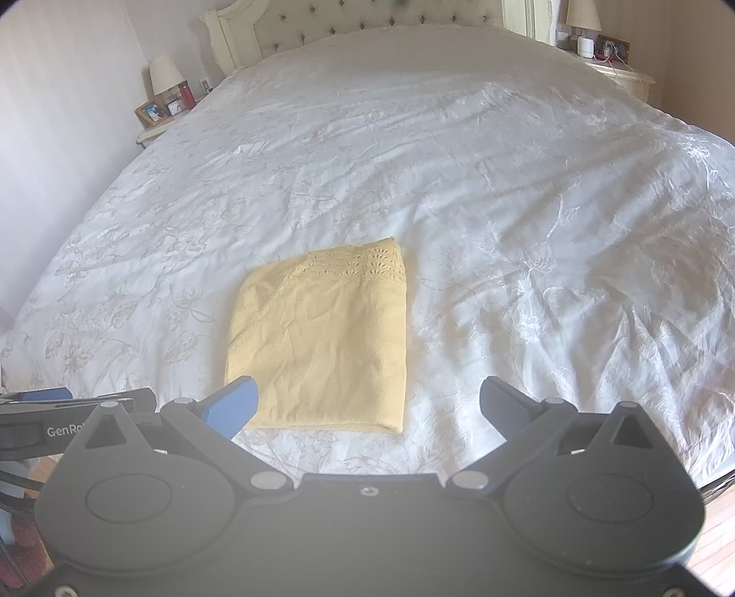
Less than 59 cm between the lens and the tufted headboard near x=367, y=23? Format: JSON {"answer": false}
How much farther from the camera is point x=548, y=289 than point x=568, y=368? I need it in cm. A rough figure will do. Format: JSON {"answer_cm": 6}
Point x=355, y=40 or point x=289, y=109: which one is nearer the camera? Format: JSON {"answer": "point x=289, y=109"}
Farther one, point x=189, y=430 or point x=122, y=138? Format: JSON {"answer": "point x=122, y=138"}
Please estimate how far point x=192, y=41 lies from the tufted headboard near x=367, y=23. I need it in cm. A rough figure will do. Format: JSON {"answer_cm": 102}
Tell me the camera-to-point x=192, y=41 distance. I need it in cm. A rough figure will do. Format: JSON {"answer_cm": 129}
